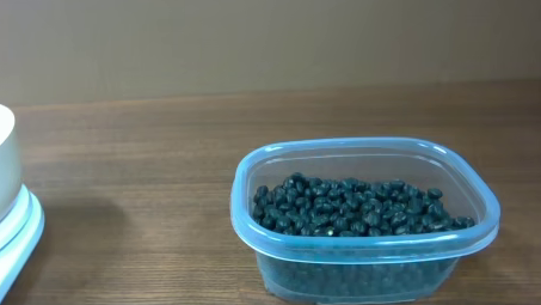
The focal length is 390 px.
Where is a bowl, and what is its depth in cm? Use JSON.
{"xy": [321, 270], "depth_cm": 23.3}
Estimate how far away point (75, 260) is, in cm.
32.0
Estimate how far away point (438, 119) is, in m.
0.469
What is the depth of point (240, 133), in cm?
47.8
